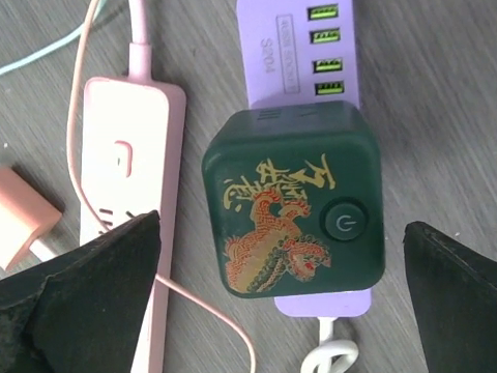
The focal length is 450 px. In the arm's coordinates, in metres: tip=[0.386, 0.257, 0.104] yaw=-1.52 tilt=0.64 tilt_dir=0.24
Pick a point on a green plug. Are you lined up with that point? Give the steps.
Green plug: pixel (293, 198)
Going straight down, the gripper lands at: (280, 225)
Offset right in the image ≈ 0.005 m
Offset up in the image ≈ 0.012 m
Image right, in the arm's axes = (cos(yaw), sin(yaw)) = (cos(-1.52), sin(-1.52)) = (0.051, -0.999)
Image up, in the arm's axes = (-sin(yaw), cos(yaw)) = (0.999, 0.051)
Move = offset right × image right + offset up × image up = 0.005 × (0.051, -0.999) + 0.012 × (0.999, 0.051) = (0.012, -0.004) m
Target = tip + move = (0.386, 0.257) + (0.012, -0.004) = (0.398, 0.253) m
Length of the move = √(0.012² + (-0.004)²) = 0.013 m
Lined up (within 0.02 m)? 0.013 < 0.02, so yes
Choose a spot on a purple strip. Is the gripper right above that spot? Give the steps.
Purple strip: pixel (287, 39)
Going straight down, the gripper lands at: (280, 225)
Offset right in the image ≈ -0.006 m
Offset up in the image ≈ 0.061 m
Image right, in the arm's axes = (cos(yaw), sin(yaw)) = (cos(-1.52), sin(-1.52)) = (0.051, -0.999)
Image up, in the arm's axes = (-sin(yaw), cos(yaw)) = (0.999, 0.051)
Move = offset right × image right + offset up × image up = -0.006 × (0.051, -0.999) + 0.061 × (0.999, 0.051) = (0.061, 0.009) m
Target = tip + move = (0.386, 0.257) + (0.061, 0.009) = (0.447, 0.266) m
Length of the move = √(0.061² + 0.009²) = 0.062 m
Lined up (within 0.02 m)? 0.062 ≥ 0.02, so no
